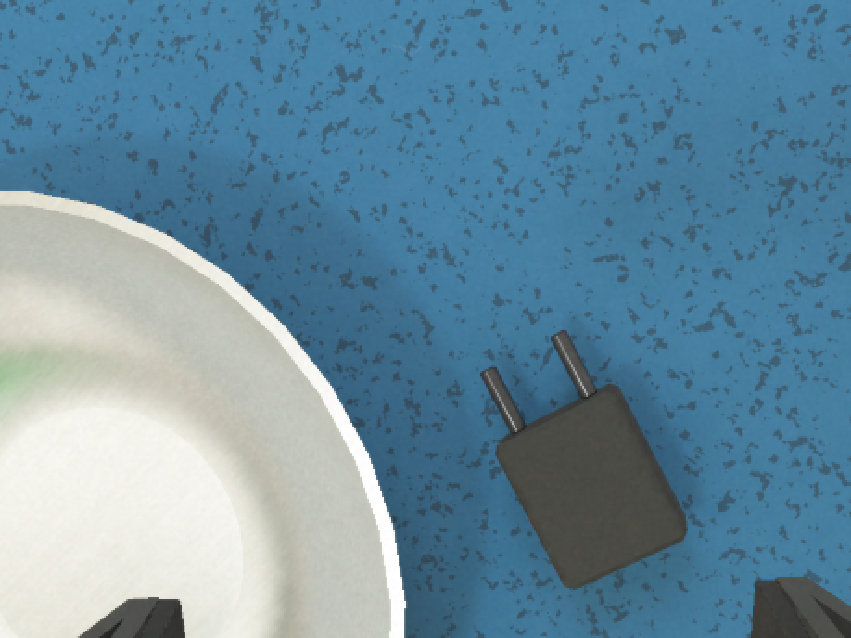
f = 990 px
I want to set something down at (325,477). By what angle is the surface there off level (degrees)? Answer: about 43 deg
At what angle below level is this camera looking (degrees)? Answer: about 77 deg
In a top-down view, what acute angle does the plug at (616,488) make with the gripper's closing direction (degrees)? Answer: about 64 deg
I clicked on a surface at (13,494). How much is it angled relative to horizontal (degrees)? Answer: about 0 deg
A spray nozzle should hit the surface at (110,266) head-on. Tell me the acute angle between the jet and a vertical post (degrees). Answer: about 49 deg
